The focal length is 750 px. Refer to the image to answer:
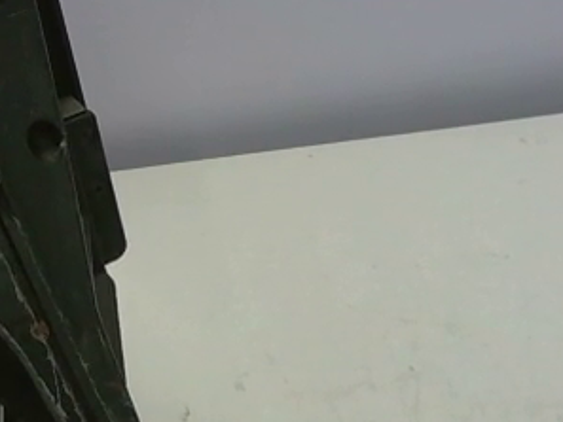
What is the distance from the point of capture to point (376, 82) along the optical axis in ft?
2.677

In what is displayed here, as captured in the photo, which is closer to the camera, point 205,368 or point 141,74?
point 205,368

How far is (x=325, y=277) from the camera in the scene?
63.2 cm

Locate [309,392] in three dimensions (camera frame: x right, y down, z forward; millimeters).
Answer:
(19, 131, 540)

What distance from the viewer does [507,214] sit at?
27.59 inches

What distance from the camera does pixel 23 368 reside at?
146 mm

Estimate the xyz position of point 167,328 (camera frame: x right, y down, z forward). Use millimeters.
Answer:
(-90, 93, 583)

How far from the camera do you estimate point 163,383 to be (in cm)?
54.2

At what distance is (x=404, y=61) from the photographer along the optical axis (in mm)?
811

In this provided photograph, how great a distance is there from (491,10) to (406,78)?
0.104 m

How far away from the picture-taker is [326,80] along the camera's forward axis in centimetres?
79.7

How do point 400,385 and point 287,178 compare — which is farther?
point 287,178

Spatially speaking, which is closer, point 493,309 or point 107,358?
point 107,358

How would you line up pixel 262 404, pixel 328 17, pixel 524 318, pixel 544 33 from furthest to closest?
1. pixel 544 33
2. pixel 328 17
3. pixel 524 318
4. pixel 262 404

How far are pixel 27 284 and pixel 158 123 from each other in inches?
25.15

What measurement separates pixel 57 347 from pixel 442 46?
0.729 metres

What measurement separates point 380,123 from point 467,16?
13.9 centimetres

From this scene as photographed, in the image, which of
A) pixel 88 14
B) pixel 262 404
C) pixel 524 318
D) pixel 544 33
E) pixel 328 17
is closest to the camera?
pixel 262 404

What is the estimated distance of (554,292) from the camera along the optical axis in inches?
24.72

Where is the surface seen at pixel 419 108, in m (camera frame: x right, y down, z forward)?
(0.148, -0.111, 0.855)

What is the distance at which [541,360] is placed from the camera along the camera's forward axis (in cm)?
57.3

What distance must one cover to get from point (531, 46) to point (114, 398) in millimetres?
791

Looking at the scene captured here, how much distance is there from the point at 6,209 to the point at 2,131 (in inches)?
0.62
